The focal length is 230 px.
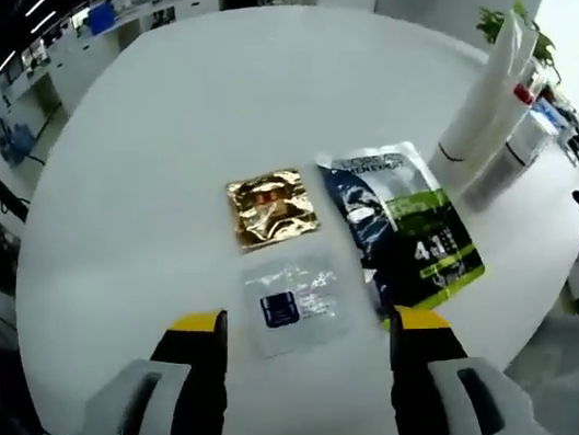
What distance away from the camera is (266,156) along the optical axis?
209mm

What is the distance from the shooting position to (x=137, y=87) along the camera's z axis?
296 mm

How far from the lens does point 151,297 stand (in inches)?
5.68

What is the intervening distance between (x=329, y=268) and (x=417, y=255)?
7.1 centimetres

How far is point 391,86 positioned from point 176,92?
325 millimetres

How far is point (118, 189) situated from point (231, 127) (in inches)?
5.44

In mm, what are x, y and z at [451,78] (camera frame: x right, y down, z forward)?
(369, -320, 363)

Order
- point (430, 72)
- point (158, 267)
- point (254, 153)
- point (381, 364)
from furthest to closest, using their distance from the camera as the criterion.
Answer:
point (430, 72), point (254, 153), point (158, 267), point (381, 364)

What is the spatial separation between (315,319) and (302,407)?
6.3 cm

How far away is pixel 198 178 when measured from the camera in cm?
19.6

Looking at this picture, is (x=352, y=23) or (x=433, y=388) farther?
(x=352, y=23)

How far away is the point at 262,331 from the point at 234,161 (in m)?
0.15

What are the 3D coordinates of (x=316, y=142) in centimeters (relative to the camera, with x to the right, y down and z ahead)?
(2.7, -7.3, 21.9)

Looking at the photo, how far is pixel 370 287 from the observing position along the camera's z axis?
151 millimetres

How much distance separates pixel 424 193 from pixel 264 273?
157 millimetres

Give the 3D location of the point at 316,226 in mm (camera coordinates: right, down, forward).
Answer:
(21, 7, 175)

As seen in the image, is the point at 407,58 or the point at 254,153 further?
the point at 407,58

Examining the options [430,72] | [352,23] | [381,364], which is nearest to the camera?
[381,364]

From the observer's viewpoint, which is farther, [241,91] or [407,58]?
[407,58]

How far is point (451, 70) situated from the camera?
39.5 cm

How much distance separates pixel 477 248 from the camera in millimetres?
165

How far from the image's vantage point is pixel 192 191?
18.9cm

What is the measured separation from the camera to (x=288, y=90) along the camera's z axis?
268 mm
